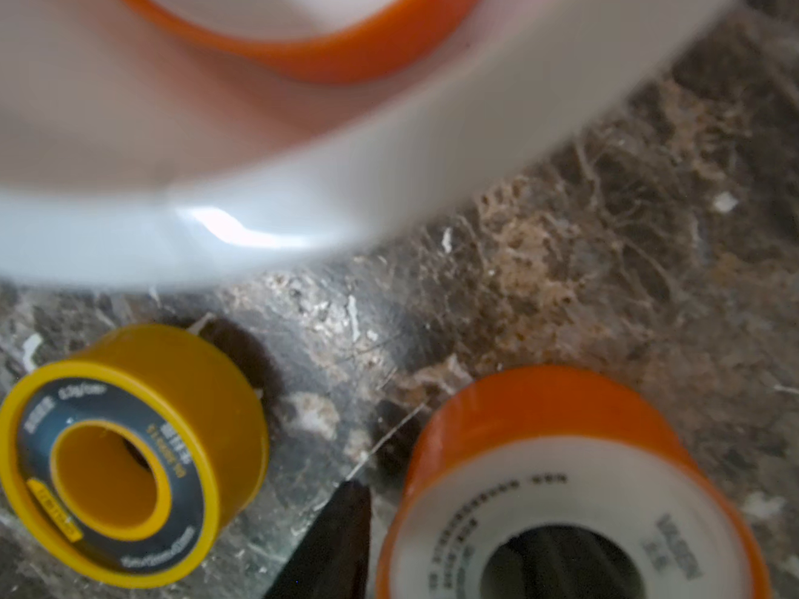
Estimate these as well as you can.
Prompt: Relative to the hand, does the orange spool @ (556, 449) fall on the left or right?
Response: Right!

